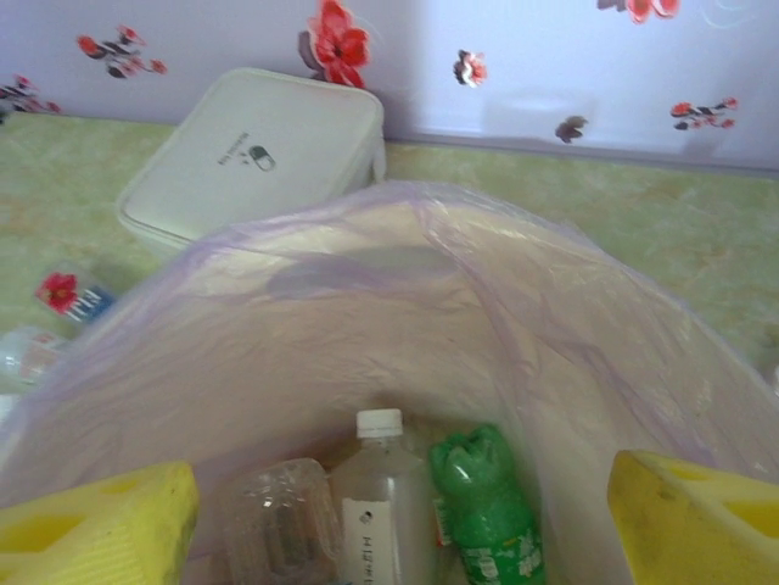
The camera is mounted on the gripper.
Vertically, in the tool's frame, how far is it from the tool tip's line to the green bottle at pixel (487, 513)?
Down by 0.203 m.

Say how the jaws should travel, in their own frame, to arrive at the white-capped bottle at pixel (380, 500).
Left by 0.010 m; down by 0.164 m; forward by 0.141 m.

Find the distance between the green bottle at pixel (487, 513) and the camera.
0.326 m.

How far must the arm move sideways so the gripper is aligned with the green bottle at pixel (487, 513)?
Right by 0.064 m.

